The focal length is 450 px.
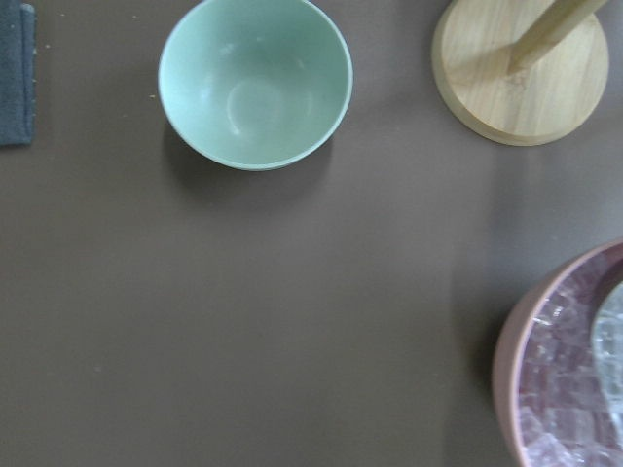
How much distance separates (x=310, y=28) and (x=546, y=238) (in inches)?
9.94

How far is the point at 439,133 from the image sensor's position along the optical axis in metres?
0.377

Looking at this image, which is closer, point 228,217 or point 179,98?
point 179,98

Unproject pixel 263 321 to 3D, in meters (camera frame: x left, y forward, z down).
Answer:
(0.039, 0.351, 0.070)

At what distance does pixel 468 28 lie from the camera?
0.379 m

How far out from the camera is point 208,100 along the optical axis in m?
0.355

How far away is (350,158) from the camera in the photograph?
1.215 ft

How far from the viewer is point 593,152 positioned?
0.382 meters

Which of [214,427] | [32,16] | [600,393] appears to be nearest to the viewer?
[600,393]

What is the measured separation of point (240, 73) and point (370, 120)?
112 millimetres

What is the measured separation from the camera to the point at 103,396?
13.34 inches

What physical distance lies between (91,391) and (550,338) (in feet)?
1.109

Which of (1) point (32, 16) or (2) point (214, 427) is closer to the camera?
(2) point (214, 427)

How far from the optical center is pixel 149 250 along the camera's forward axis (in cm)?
35.3

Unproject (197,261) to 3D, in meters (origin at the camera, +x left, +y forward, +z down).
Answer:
(0.091, 0.354, 0.023)

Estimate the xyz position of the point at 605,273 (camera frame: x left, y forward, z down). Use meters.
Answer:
(-0.188, 0.288, 0.027)

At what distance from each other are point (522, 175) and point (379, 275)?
0.148 m

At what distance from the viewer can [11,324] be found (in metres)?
0.342

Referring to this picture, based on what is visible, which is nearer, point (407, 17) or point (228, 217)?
point (228, 217)

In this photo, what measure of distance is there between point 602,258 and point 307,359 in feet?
0.700

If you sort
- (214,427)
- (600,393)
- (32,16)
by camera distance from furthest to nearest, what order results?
(32,16)
(214,427)
(600,393)

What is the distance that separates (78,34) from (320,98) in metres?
0.210

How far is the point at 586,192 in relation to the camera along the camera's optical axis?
1.236ft
